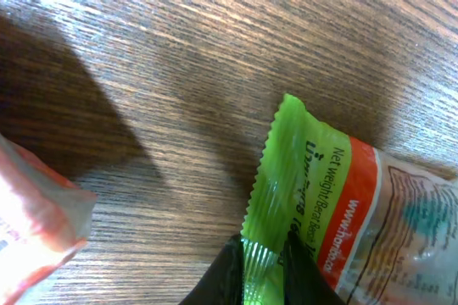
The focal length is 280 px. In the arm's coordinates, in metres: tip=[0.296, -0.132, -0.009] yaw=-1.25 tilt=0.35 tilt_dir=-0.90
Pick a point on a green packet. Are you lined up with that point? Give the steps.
Green packet: at (407, 233)
Spot straight below the gripper: (264, 250)
Offset right in the image ≈ 0.049 m
Offset up in the image ≈ 0.005 m
Image right, in the arm's axes = (cos(yaw), sin(yaw)) = (cos(-1.25), sin(-1.25)) = (0.315, -0.949)
Image up, in the arm's axes = (-sin(yaw), cos(yaw)) = (0.949, 0.315)
Move = offset right × image right + offset up × image up = 0.049 × (0.315, -0.949) + 0.005 × (0.949, 0.315) = (0.020, -0.045) m
Goal = tip + move = (0.296, -0.132) + (0.020, -0.045) = (0.316, -0.177) m
Distance to move = √(0.020² + (-0.045)²) = 0.049 m
Lined up (within 0.02 m)? 0.049 ≥ 0.02, so no
